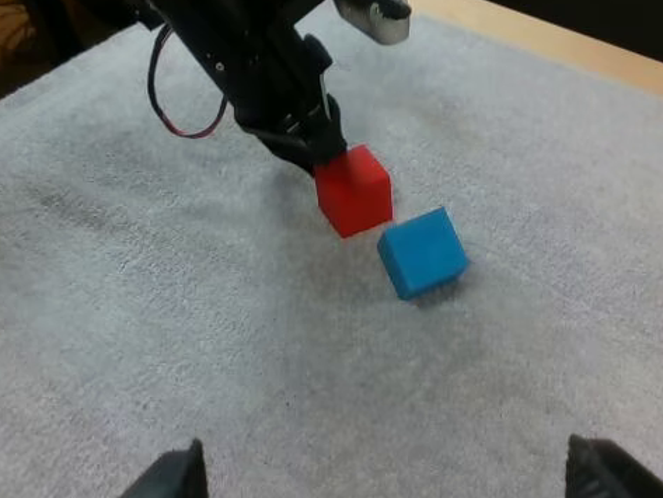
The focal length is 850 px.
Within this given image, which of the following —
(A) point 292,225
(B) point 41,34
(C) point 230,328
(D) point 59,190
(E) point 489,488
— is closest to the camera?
(E) point 489,488

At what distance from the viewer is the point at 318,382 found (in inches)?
19.37

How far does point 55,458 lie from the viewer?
0.480 meters

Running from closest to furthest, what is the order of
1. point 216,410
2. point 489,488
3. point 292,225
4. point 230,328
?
point 489,488, point 216,410, point 230,328, point 292,225

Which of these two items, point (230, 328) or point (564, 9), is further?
point (564, 9)

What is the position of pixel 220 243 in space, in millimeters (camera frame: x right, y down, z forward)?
(-76, -4, 585)

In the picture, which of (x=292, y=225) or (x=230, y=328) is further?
(x=292, y=225)

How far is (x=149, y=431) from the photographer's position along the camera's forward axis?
48.4cm

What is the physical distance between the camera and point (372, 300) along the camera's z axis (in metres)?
0.530

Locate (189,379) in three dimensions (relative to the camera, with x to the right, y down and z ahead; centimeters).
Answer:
(-8.4, 7.7, 50.6)

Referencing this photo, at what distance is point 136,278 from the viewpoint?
1.875 feet

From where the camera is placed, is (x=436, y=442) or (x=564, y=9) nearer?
(x=436, y=442)

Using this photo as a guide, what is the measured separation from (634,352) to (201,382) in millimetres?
248

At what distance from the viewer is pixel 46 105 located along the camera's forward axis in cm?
73.0

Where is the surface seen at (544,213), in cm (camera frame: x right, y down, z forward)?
(14.1, -2.3, 56.4)

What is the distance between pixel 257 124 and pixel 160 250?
0.441 ft

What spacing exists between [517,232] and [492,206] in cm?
2.9

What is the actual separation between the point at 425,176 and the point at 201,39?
215 mm

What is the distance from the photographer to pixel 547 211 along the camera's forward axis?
56.5 centimetres

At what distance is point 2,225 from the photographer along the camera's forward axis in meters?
0.628

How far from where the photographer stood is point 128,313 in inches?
21.64

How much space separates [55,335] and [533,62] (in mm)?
417

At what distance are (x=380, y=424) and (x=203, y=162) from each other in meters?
0.275
